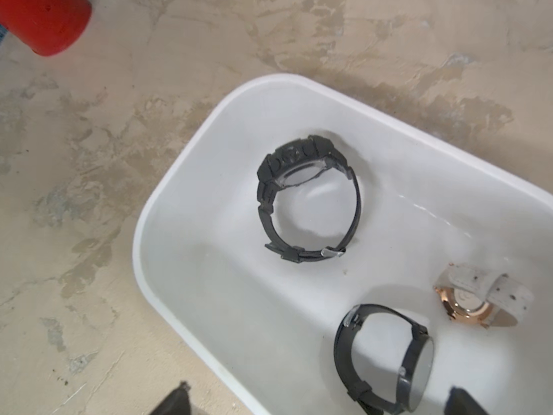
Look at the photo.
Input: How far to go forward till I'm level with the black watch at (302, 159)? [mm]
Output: 161 millimeters
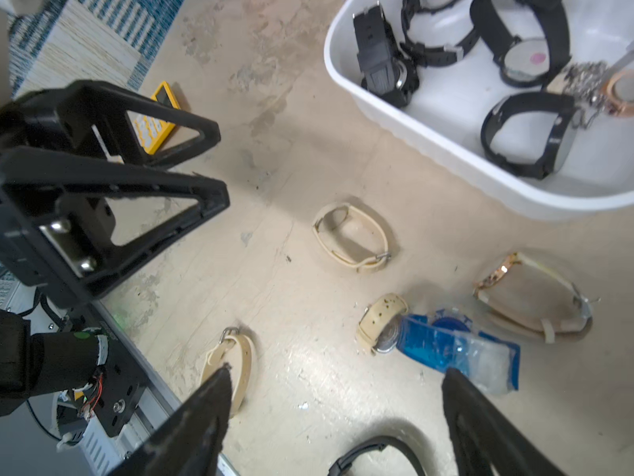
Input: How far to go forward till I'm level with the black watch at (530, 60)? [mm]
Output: 195 millimeters
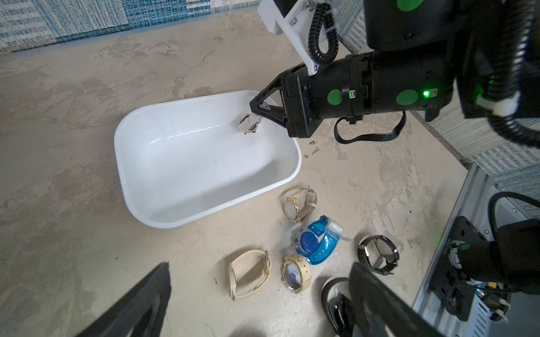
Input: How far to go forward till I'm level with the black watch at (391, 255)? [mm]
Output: 163 millimeters
